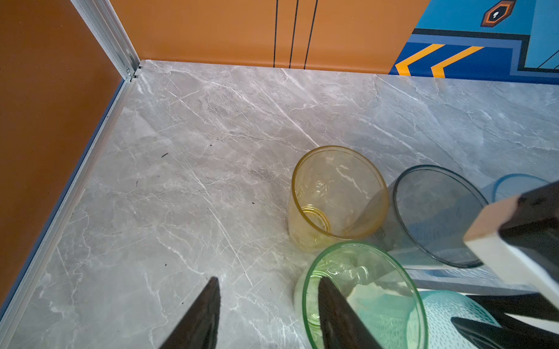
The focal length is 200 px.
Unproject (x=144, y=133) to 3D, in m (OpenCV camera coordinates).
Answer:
(-0.245, -0.069, 0.354)

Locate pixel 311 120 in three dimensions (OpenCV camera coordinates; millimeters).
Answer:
(61, -98, 394)

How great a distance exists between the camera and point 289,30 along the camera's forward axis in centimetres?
41.9

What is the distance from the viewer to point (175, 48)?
449mm

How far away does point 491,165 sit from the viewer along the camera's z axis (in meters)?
0.38

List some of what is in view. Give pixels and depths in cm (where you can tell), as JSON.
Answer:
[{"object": "yellow glass", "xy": [335, 193]}, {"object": "bench", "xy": [175, 183], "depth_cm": 31.7}]

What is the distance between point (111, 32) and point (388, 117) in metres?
0.58

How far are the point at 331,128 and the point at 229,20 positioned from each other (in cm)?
28.8

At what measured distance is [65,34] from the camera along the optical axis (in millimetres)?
327

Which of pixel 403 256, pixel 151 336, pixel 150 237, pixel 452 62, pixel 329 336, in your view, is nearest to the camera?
pixel 329 336

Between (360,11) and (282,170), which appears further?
(360,11)

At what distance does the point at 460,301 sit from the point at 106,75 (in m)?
0.65

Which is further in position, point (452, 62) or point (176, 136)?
point (452, 62)

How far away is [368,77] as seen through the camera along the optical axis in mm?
461

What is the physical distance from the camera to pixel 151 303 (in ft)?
0.81

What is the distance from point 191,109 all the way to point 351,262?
36.8 cm

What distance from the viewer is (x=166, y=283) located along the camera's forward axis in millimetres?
257

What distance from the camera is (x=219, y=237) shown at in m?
0.29
